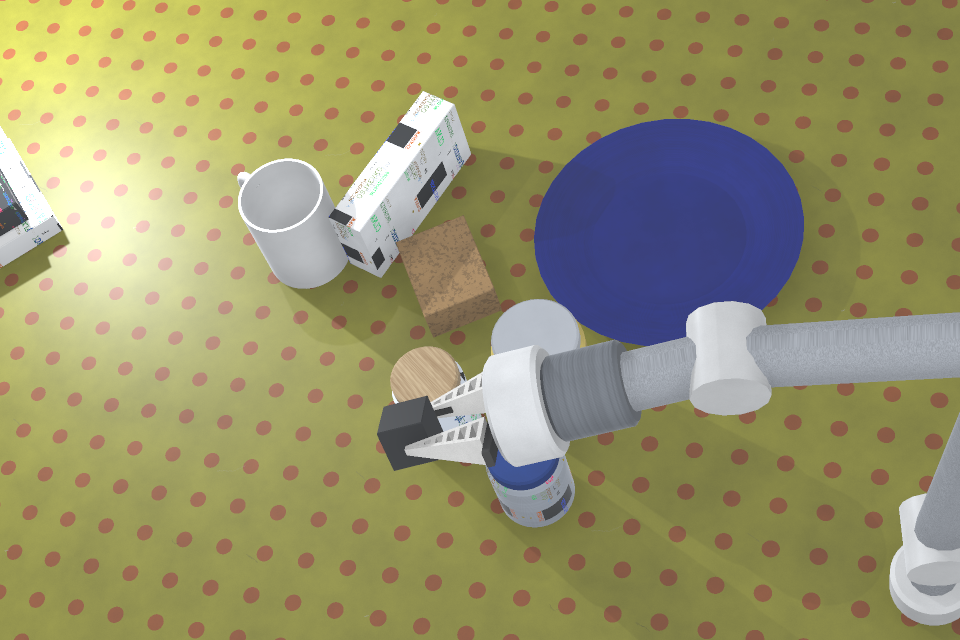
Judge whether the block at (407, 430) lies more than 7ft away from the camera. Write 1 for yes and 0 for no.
0

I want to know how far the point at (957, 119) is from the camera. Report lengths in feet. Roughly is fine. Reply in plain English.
From where the picture was taken, the point at (957, 119) is about 5ft away.

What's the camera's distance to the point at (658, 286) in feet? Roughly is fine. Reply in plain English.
In this image, the depth of the point at (658, 286) is roughly 5ft.

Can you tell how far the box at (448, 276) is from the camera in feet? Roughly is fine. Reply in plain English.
The z-distance from the camera to the box at (448, 276) is 5ft.

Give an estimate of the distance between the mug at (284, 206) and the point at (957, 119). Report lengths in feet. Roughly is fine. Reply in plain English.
As the crow flies, the mug at (284, 206) to the point at (957, 119) is 2ft.

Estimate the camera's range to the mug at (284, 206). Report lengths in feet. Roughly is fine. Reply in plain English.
The distance from the camera to the mug at (284, 206) is 6ft.

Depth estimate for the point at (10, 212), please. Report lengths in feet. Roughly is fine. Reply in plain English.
Looking through the camera, the point at (10, 212) is about 6ft away.

